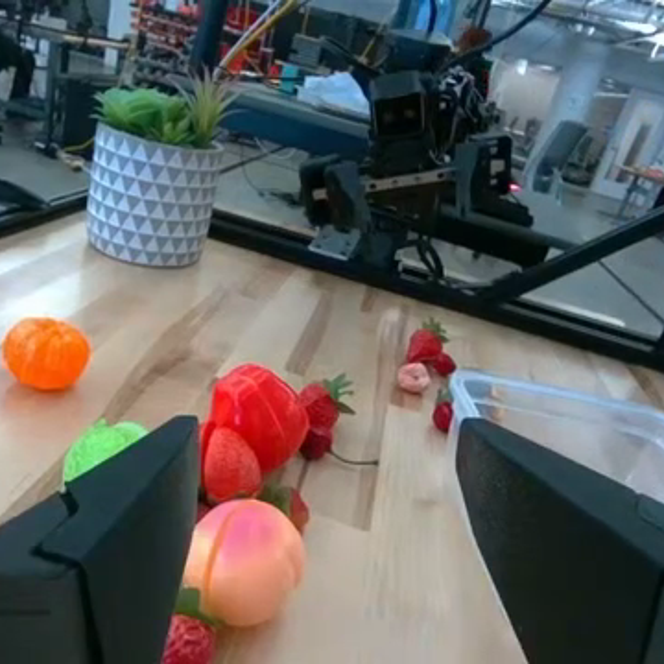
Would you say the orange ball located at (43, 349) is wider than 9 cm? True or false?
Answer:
false
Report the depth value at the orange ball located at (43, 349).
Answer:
Its depth is about 37.1 cm.
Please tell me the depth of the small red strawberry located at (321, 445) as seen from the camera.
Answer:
Estimated at 39.1 cm.
